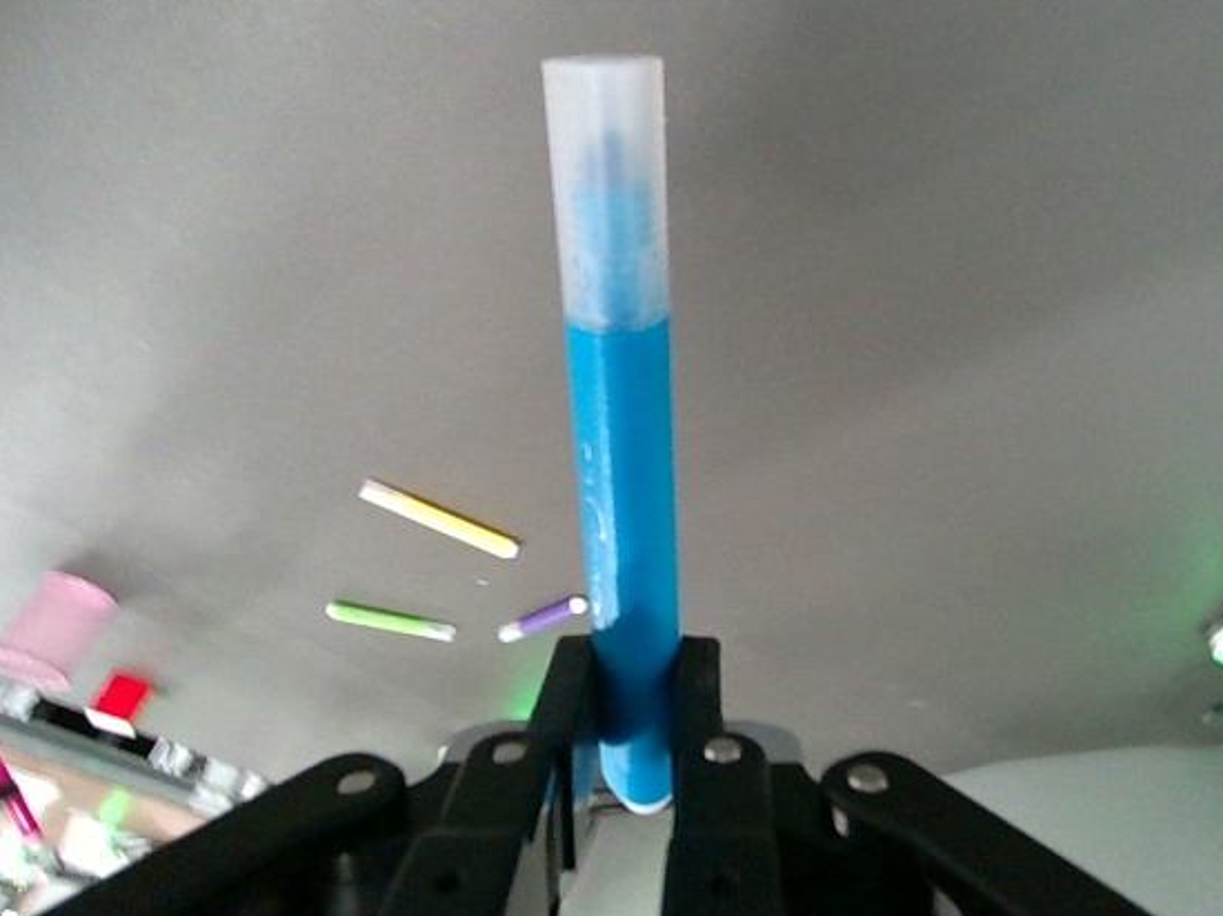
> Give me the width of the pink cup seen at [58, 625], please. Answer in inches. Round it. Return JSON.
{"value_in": 3}
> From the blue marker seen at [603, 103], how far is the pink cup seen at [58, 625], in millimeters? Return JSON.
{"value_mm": 1142}
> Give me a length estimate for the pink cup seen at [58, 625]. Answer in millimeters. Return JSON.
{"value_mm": 128}
